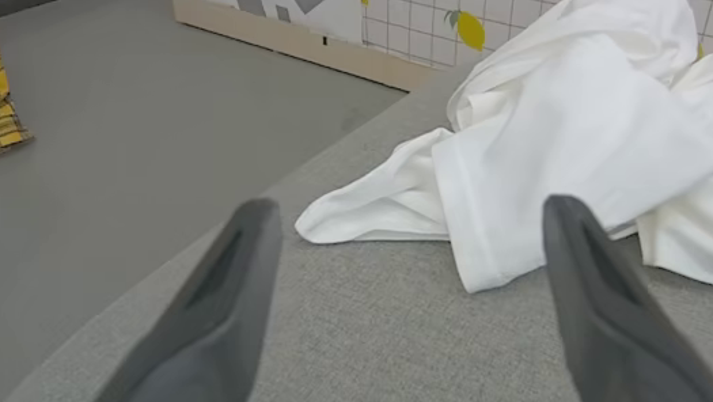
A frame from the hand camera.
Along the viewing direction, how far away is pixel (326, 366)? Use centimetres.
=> about 28.0cm
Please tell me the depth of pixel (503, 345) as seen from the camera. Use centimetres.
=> about 28.2cm
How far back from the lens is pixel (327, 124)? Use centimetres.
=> about 118.6cm
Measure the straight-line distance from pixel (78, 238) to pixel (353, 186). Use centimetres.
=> about 72.5cm
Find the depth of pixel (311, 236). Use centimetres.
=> about 34.6cm
